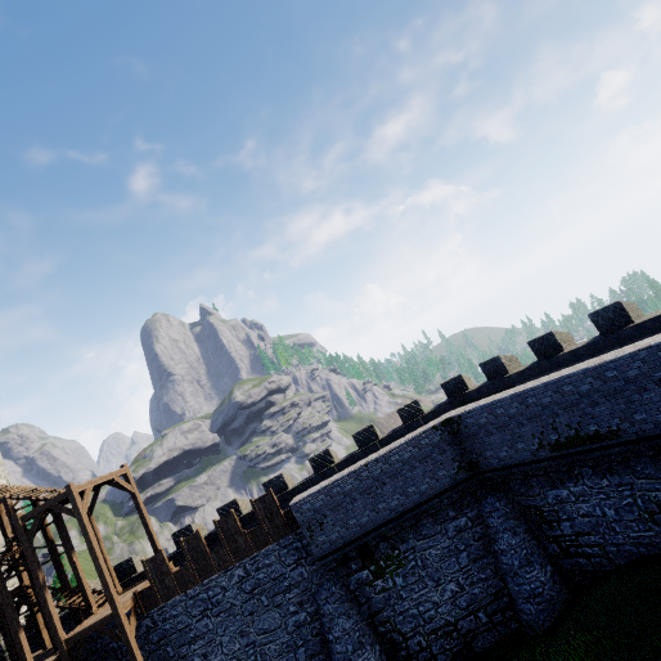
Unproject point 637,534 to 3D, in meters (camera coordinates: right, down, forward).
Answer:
(10.76, 7.02, 14.41)

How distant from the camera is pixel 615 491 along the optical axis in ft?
47.6

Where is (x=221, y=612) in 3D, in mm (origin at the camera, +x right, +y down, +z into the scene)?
(-4896, 12824, 20026)

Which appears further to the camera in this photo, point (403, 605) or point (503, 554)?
point (403, 605)

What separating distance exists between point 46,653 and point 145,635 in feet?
22.2

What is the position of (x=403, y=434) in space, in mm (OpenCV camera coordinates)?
(4082, 5526, 22824)

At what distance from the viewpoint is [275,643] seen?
64.1 ft

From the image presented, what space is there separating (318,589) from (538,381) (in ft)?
43.8

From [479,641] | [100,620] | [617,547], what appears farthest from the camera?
[100,620]

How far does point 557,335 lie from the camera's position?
18165 mm

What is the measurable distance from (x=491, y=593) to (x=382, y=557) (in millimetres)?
4818

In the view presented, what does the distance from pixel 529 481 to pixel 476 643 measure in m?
7.50

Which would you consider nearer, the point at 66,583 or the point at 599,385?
the point at 599,385

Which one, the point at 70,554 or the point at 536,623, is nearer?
the point at 536,623

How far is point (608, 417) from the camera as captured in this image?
1340 cm

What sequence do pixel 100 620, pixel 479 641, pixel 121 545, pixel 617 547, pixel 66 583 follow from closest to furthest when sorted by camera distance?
pixel 617 547, pixel 479 641, pixel 100 620, pixel 66 583, pixel 121 545

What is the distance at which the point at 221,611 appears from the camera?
20022mm

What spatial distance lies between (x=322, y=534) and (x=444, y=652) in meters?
7.05

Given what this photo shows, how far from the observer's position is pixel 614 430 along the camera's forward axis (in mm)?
13415

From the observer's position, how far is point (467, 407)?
59.5 feet

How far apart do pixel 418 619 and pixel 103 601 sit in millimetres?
17778

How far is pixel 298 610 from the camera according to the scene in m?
19.5

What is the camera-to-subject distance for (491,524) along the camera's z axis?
17.7 meters
